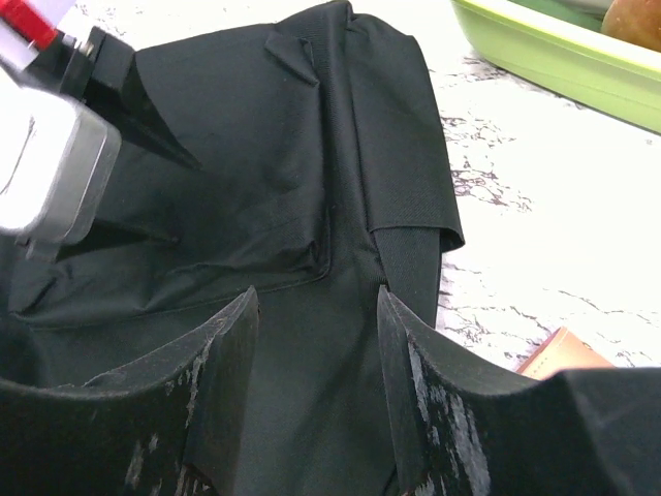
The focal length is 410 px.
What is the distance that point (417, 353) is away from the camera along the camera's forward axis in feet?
0.291

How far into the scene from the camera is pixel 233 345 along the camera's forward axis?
0.367 ft

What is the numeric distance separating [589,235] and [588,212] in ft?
0.048

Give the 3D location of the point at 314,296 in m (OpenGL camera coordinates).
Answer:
(-0.012, -0.029, -0.255)

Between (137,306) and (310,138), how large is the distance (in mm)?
158

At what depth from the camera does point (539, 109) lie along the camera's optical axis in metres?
0.275

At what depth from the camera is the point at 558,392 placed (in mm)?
37

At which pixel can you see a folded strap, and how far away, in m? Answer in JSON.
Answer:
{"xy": [408, 155], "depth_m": 0.260}

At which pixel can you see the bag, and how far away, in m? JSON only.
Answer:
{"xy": [258, 155], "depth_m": 0.290}

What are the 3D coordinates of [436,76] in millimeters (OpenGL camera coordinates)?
(78, 131, -305)

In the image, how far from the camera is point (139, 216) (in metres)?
0.293

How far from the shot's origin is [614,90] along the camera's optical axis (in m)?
0.223

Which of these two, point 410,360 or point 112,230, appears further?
point 112,230

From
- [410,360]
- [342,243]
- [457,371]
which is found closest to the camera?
[457,371]

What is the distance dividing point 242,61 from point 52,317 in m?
0.234

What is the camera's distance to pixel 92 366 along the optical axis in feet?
0.847

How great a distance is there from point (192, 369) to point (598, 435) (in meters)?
0.070

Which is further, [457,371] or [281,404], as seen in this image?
[281,404]

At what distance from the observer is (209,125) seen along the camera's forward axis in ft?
1.012
